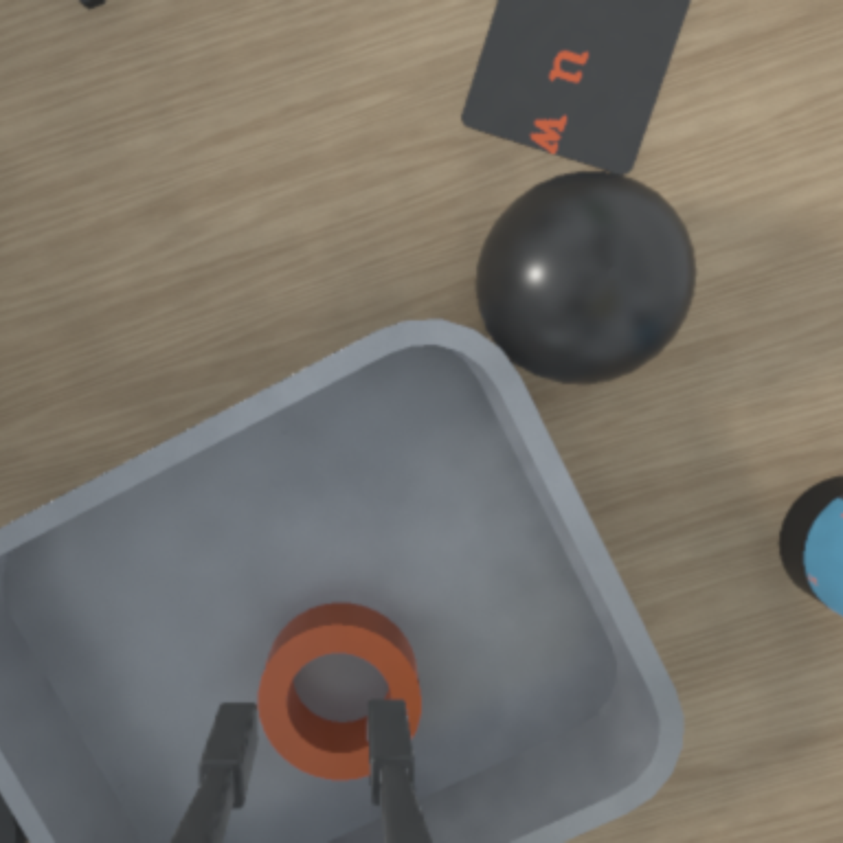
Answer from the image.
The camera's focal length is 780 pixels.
To be level with the card located at 574,75, the gripper must still advance 8 centimeters.
Taken left-right from the claw, the card located at 574,75 is located 7 centimeters right.
Depth-wise, along the approach, the tray located at 286,532 lies in front of the fingers by 8 centimeters.
The roll of tape located at 310,729 is located 8 centimeters from the end effector's fingertips.
Ignoring sideways offset, the ball located at 585,277 is ahead of the fingertips along the gripper's pointing direction by 3 centimeters.
The approach-axis offset between the TCP and the spot at pixel 552,141 is 8 centimeters.
